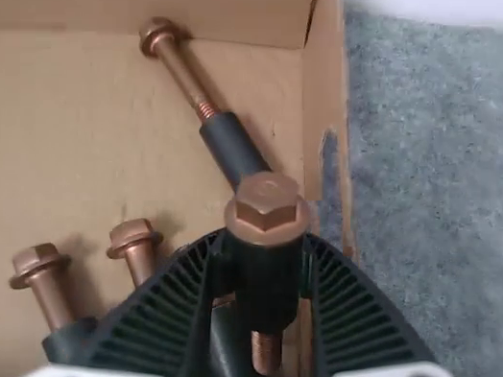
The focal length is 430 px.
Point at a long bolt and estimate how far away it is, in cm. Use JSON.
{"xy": [38, 265], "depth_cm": 14.8}
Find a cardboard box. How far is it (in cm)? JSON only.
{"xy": [87, 145], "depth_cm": 18.5}
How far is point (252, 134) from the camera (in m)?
0.195
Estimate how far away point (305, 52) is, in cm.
20.7
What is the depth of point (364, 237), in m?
0.183
